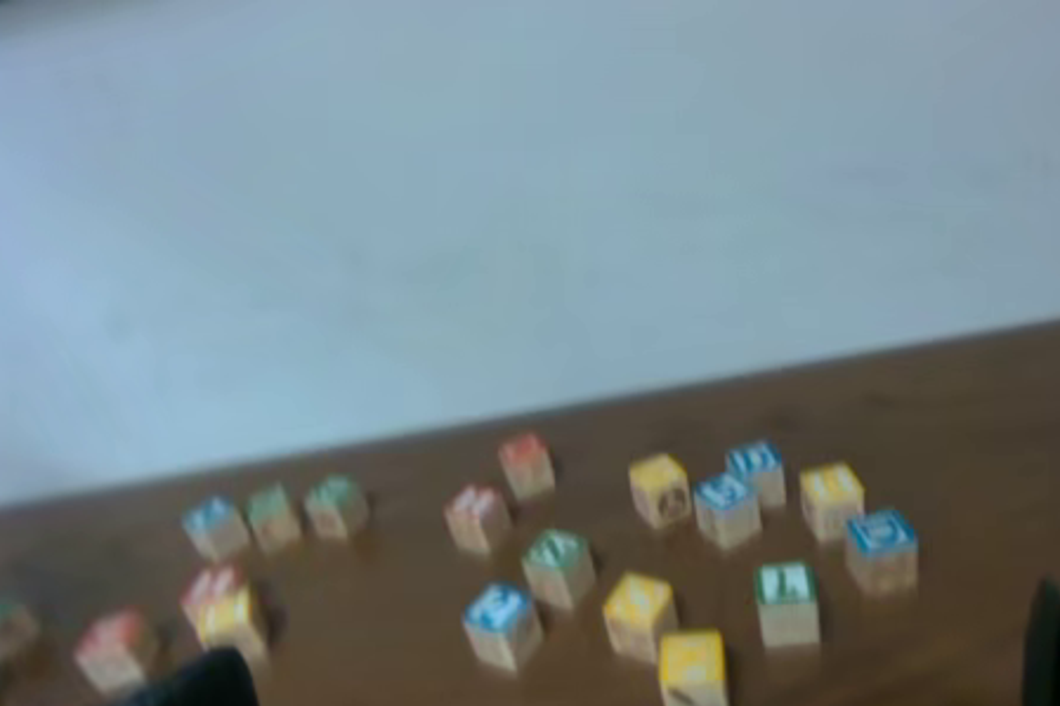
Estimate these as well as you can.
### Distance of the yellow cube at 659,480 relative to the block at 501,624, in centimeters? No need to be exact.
14 centimeters

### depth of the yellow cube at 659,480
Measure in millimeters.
500 millimeters

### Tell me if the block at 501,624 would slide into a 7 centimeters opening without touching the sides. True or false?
true

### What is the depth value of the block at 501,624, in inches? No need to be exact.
16 inches

